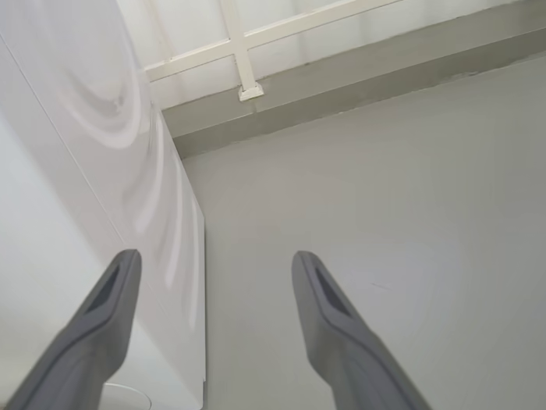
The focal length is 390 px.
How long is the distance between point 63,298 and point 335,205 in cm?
58.3

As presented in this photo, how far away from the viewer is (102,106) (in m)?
0.410

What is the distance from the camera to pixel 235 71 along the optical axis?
4.019ft

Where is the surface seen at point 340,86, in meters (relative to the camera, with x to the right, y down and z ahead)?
(0.173, -0.317, 1.099)

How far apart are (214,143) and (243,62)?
249 millimetres

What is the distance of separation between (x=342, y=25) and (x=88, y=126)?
42.69 inches

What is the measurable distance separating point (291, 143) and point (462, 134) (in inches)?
15.25

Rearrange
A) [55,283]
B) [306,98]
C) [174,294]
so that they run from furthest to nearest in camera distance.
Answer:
[306,98] > [174,294] > [55,283]

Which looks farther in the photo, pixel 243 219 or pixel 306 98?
pixel 306 98

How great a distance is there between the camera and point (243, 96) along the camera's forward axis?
46.18 inches

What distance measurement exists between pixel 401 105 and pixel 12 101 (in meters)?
0.990

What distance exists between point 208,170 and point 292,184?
26.7cm

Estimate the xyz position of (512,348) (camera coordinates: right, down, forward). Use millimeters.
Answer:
(293, 179, 513)

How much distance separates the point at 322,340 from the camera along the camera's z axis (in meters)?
0.087

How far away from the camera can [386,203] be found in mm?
783

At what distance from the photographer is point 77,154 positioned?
0.321 metres

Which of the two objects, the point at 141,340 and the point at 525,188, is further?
the point at 525,188

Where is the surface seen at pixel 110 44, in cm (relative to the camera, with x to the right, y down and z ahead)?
(-21.7, -21.6, 49.6)

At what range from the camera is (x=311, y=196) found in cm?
85.6

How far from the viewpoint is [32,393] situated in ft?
0.189

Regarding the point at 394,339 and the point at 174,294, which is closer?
the point at 174,294

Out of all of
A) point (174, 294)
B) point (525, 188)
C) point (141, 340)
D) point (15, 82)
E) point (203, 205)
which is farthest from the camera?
point (203, 205)

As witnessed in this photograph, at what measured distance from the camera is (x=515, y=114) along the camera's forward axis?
0.924 metres
